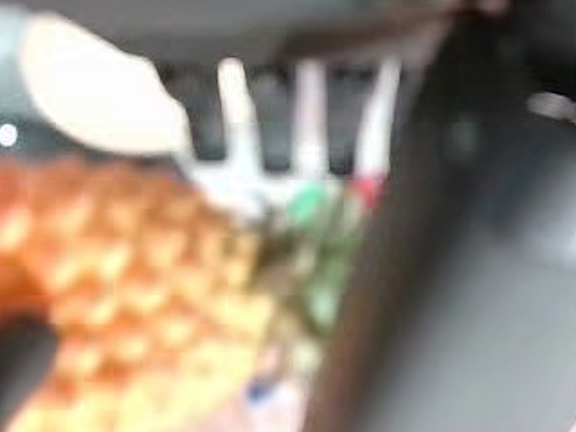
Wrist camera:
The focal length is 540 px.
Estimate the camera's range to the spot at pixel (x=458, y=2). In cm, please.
That's 5.9 centimetres.
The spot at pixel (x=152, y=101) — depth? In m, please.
Close to 0.393 metres.
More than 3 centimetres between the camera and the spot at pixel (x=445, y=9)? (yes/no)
yes
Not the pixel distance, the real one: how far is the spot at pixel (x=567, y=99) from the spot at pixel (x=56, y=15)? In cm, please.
approx 5.8 centimetres
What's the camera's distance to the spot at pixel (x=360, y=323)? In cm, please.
Depth: 6.7 centimetres.
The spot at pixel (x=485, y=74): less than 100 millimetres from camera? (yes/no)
yes
